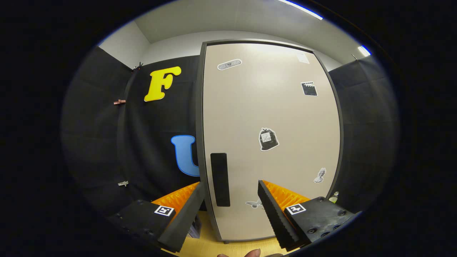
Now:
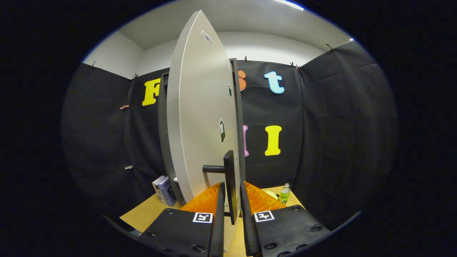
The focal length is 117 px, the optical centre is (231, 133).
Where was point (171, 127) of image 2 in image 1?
moved
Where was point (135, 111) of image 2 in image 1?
[133, 109]
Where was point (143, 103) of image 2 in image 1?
[146, 98]
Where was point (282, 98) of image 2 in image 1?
hidden
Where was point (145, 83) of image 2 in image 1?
[152, 73]
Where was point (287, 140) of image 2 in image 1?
hidden
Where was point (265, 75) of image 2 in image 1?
hidden
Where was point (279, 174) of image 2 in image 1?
hidden
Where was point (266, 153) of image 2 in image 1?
hidden
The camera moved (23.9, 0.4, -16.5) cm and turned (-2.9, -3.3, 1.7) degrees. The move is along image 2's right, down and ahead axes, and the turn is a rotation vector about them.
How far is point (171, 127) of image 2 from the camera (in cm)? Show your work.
In image 1: it moved, so can't triangulate
Depth ≈ 10.4 cm
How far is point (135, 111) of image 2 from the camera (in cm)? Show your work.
In image 1: (133, 109)
Lens distortion: too large to triangulate
Depth ≈ 84.6 cm
